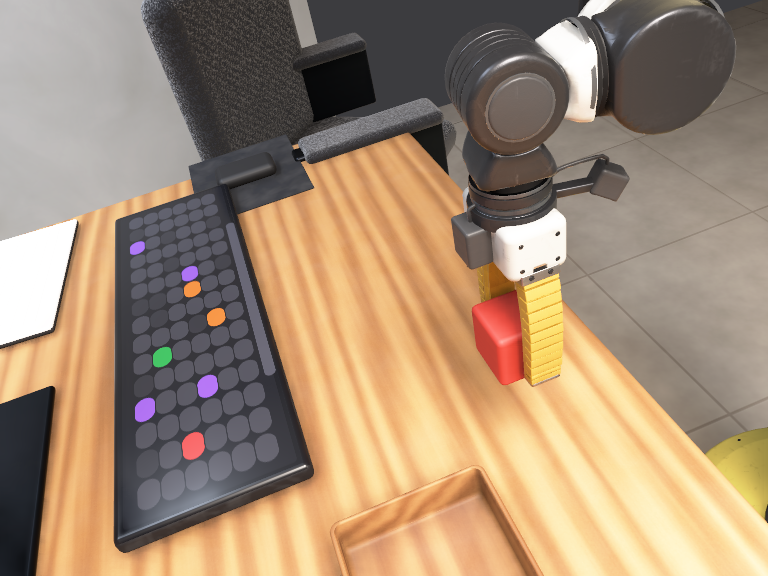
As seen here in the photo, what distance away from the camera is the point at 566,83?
16.06 inches

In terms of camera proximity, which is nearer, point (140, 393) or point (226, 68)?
point (140, 393)

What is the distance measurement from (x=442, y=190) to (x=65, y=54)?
5.674 feet

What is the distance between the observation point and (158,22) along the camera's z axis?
127.5 centimetres

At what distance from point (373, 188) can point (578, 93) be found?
749 mm

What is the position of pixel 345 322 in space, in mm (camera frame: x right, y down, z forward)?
(-54, 48, 888)

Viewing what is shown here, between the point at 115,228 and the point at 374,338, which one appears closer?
the point at 374,338

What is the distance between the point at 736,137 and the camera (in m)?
2.374

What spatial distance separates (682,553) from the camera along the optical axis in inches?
22.46

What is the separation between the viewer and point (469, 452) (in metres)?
0.691

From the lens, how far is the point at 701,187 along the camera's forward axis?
2183 mm

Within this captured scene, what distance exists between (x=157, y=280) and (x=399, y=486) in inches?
21.59

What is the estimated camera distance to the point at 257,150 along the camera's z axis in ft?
4.411

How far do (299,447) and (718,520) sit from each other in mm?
423

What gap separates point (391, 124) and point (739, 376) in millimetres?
1072

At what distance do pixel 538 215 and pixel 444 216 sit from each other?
571 mm

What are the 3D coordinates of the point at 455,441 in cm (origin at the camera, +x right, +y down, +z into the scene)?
(8.0, 17.1, 70.5)

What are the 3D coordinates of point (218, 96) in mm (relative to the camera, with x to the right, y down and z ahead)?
(-372, -430, 1422)

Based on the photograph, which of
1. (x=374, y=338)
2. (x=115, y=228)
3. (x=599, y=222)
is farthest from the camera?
(x=599, y=222)

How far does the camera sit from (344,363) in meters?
0.828

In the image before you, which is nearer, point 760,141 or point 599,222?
point 599,222

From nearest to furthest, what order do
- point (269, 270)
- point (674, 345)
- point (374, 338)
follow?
point (374, 338) < point (269, 270) < point (674, 345)

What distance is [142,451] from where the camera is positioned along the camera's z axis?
29.29 inches
